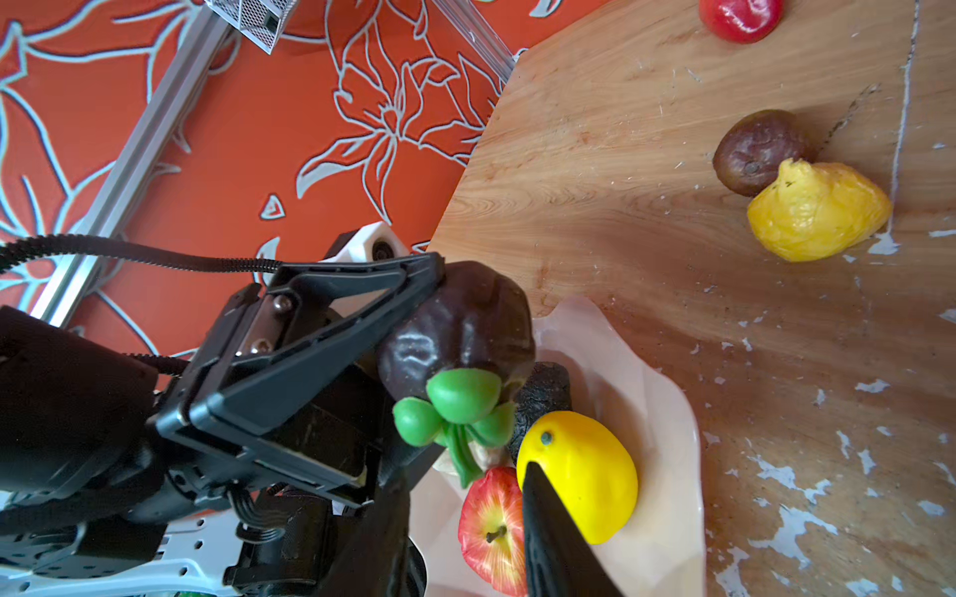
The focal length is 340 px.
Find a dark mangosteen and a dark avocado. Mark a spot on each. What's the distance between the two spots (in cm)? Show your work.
Dark mangosteen: at (461, 326), depth ≈ 10.8 cm
Dark avocado: at (543, 390), depth ≈ 24.8 cm
Offset across the image ≈ 8.3 cm
Depth offset = 24.8 − 10.8 = 14.0 cm
Distance = √(offset across the image² + depth offset²) = √(8.3² + 14.0²) = 16.3 cm
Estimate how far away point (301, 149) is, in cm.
57.1
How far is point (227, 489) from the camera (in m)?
0.149
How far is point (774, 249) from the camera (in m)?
0.206
